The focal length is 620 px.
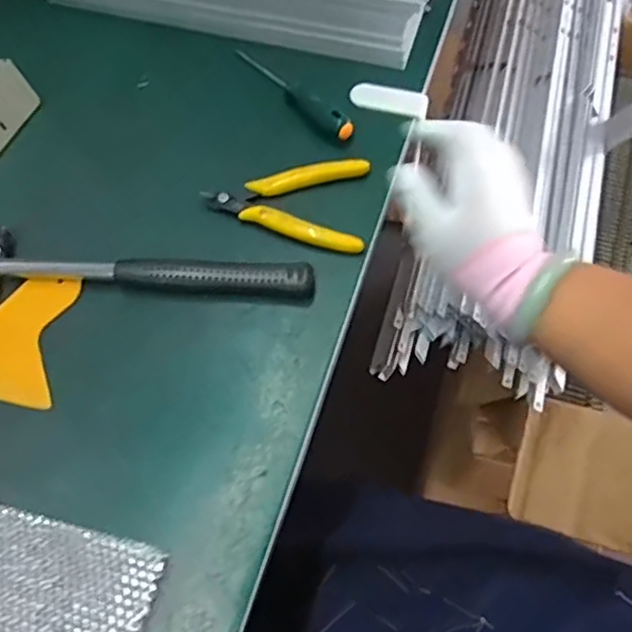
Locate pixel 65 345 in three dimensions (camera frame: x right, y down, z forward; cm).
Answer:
(-16.5, 1.9, 40.9)

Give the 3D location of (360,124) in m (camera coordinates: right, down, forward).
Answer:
(0.036, -0.152, 0.494)

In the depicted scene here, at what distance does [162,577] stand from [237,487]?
6.2cm

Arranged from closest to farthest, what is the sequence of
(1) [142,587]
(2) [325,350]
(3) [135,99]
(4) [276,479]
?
(1) [142,587], (4) [276,479], (2) [325,350], (3) [135,99]

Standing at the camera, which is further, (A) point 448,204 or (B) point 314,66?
(B) point 314,66

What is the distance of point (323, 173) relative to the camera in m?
0.472

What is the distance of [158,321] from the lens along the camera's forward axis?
41.2 centimetres

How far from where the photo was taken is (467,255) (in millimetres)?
406

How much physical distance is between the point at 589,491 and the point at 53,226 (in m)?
0.508

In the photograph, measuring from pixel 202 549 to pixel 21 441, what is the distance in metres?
0.130

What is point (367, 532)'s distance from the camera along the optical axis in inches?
19.24

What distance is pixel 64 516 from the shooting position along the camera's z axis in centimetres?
35.1

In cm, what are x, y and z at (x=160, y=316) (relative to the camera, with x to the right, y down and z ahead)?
(-10.3, 0.0, 41.3)

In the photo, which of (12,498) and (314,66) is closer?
(12,498)

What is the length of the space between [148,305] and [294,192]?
0.142 meters

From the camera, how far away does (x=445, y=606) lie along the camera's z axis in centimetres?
38.0

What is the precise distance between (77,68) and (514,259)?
397 millimetres

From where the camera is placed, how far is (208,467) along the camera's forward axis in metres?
0.374

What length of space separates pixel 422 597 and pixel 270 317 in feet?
0.681

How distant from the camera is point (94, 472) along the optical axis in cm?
36.6

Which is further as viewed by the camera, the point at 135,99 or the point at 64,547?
the point at 135,99

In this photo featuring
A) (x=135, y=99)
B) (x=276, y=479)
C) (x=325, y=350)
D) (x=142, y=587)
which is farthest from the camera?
(x=135, y=99)

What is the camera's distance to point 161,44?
1.780ft
